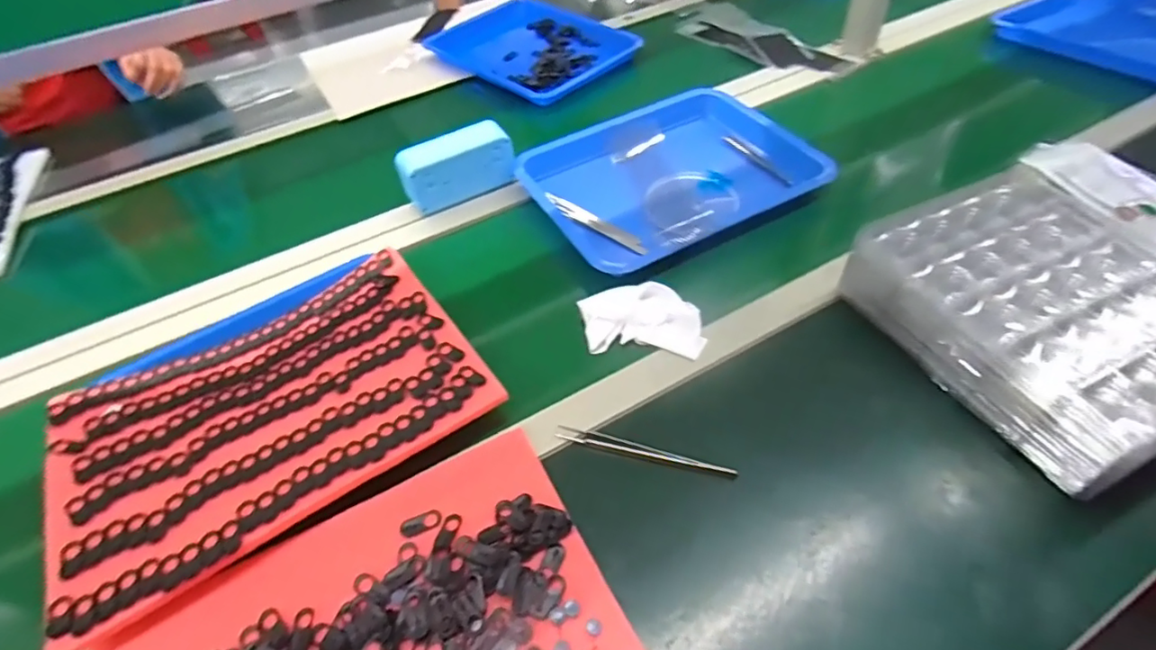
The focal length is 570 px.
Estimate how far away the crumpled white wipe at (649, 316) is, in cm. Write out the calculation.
Endpoints: (580, 315), (702, 321)
Physical span ≈ 11.9 cm
Span in the image = √((702 - 580)² + (321 - 315)²) = 122 px
Depth = focal length × physical span / span in the image = 570 × 11.9 / 122 = 55.6 cm
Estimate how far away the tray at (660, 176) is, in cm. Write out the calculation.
Endpoints: (516, 166), (837, 172)
Physical span ≈ 40.8 cm
Span in the image = √((837 - 516)² + (172 - 166)²) = 321 px
Depth = focal length × physical span / span in the image = 570 × 40.8 / 321 = 72.4 cm
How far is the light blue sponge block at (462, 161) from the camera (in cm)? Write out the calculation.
Endpoints: (402, 187), (513, 145)
Physical span ≈ 15.1 cm
Span in the image = √((513 - 402)² + (187 - 145)²) = 119 px
Depth = focal length × physical span / span in the image = 570 × 15.1 / 119 = 72.3 cm
